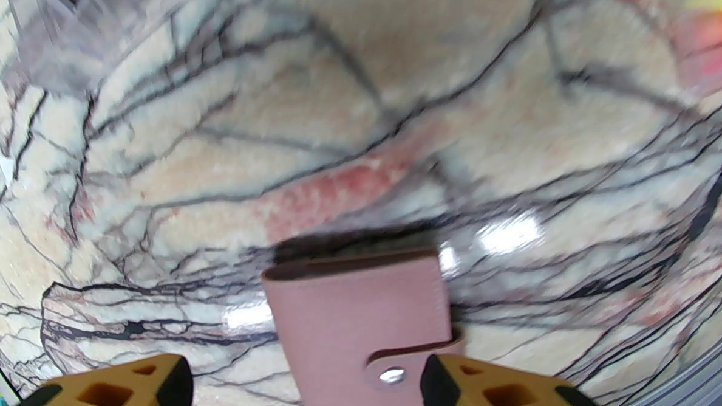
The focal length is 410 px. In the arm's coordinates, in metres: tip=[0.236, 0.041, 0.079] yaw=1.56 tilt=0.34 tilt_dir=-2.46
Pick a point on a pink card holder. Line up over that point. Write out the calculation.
Pink card holder: at (361, 325)
Where the gripper would land: (359, 221)
Offset right in the image ~ 0.004 m
Offset up in the image ~ -0.040 m
Image right, in the arm's axes = (cos(yaw), sin(yaw)) = (cos(1.56), sin(1.56)) = (0.011, 1.000)
Image up, in the arm's axes = (-sin(yaw), cos(yaw)) = (-1.000, 0.011)
Move = offset right * image right + offset up * image up = 0.004 * (0.011, 1.000) + (-0.040) * (-1.000, 0.011) = (0.040, 0.004) m
New position = tip + move = (0.236, 0.041) + (0.040, 0.004) = (0.276, 0.045) m
Length of the move = sqrt(0.040**2 + 0.004**2) = 0.040 m
Lined up already (within 0.02 m)? 0.040 >= 0.02, so no
